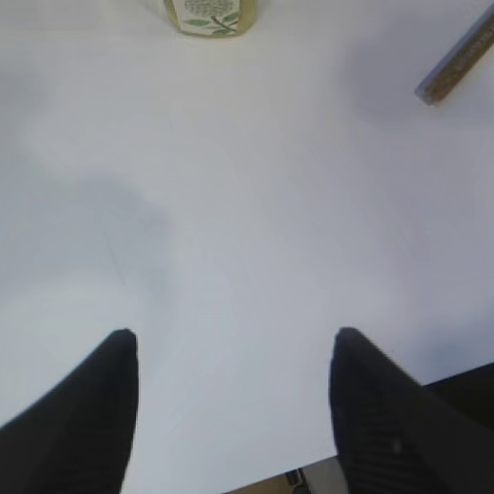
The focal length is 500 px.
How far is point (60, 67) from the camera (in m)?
0.338
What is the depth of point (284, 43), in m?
0.337
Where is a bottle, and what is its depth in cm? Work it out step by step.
Pixel: (199, 18)
Edge pixels: (171, 18), (255, 18)
Span in the image = 255 − 171 = 84 px
Real span ≈ 5.3 cm
Distance = focal length × real span ÷ span in the image = 500 × 5.3 ÷ 84 = 31.5 cm
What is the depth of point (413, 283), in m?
0.335
